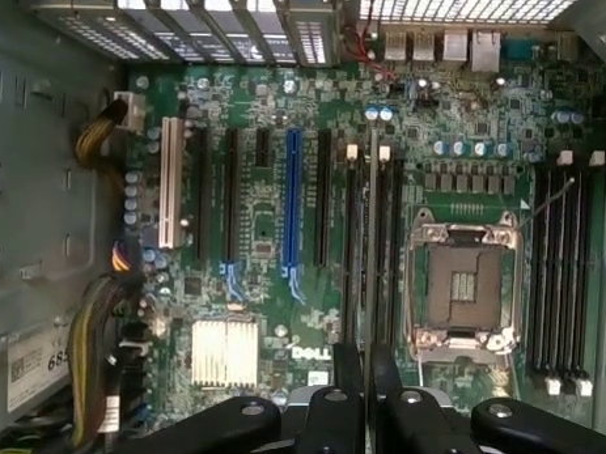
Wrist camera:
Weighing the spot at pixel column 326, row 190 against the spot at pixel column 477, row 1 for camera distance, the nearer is the spot at pixel column 477, row 1.
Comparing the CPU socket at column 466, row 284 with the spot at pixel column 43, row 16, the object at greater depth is the CPU socket at column 466, row 284.
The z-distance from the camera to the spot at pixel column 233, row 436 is 9.4 cm.
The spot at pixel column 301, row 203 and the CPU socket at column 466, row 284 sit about 12.2 cm from each other.
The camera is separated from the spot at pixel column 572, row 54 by 30.4 cm.
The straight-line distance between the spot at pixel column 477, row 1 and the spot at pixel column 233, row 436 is 25.0 cm.
